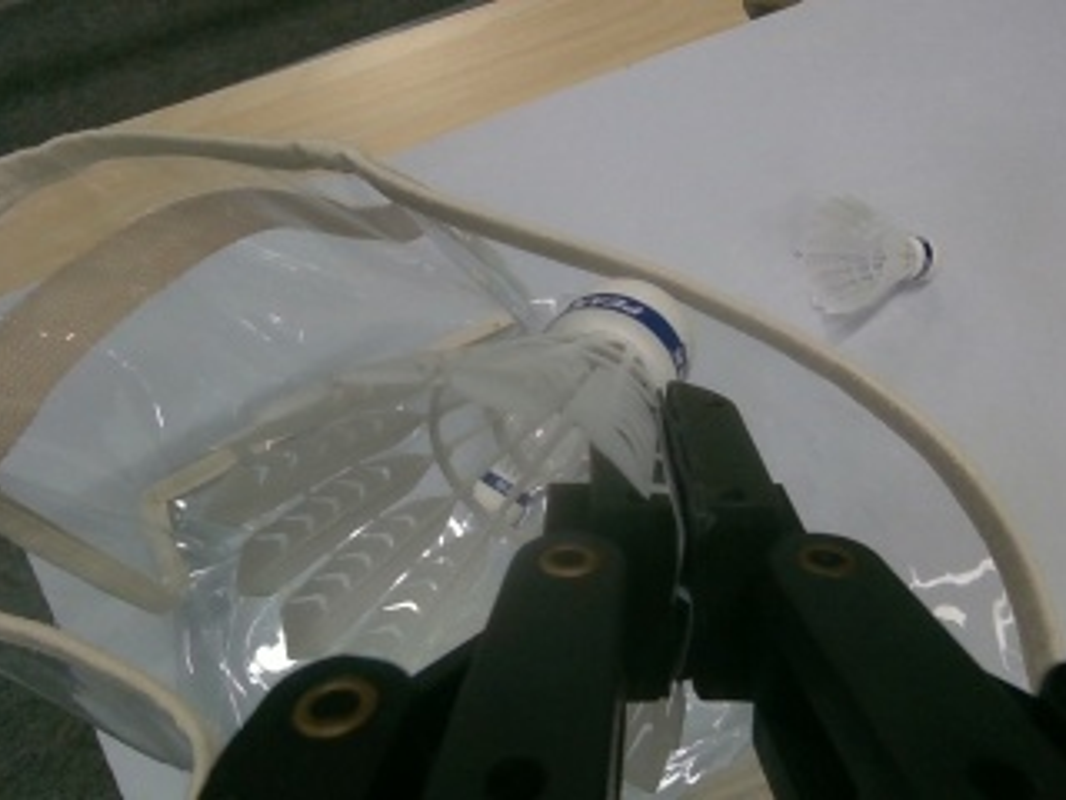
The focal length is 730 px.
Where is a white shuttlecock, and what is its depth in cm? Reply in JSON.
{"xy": [864, 255], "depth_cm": 43.7}
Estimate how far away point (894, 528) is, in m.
0.377
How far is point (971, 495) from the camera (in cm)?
15.3
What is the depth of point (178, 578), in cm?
30.8
